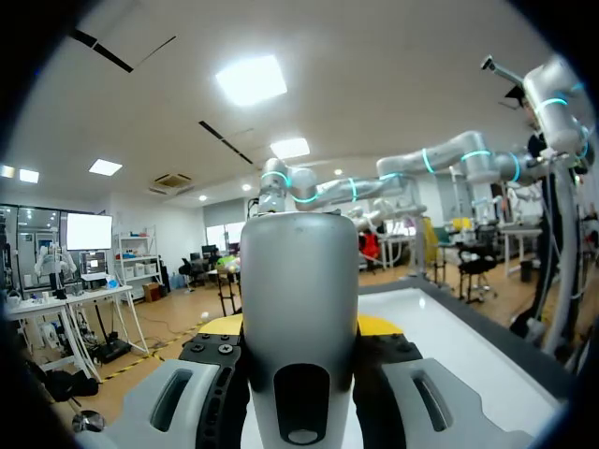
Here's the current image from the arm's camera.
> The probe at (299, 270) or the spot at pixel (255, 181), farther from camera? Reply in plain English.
Between the probe at (299, 270) and the spot at pixel (255, 181), the more distant from the lens is the spot at pixel (255, 181).
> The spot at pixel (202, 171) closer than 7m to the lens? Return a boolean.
True
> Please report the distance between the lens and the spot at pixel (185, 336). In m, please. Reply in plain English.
The estimated depth of the spot at pixel (185, 336) from the camera is 1.83m.
